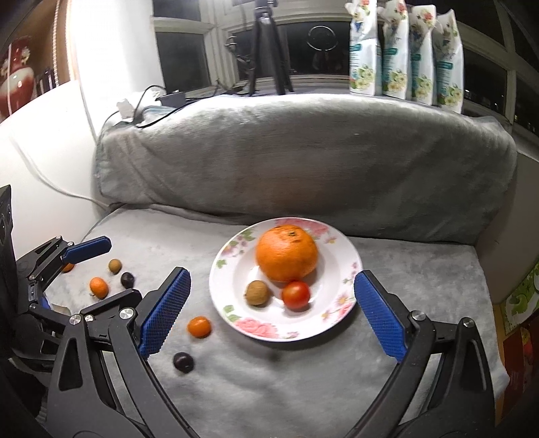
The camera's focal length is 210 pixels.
Not the length, the width: how wide is the small brown fruit?
About 2.8 cm.

Between the red tomato at [295, 295] and the long grey cushion at [303, 162], how far is it?
My estimate is 15.5 cm.

In the actual world, the small brown fruit at [257, 292] is how far from the floral white plate at [340, 305]?
I'd say 9.2 cm.

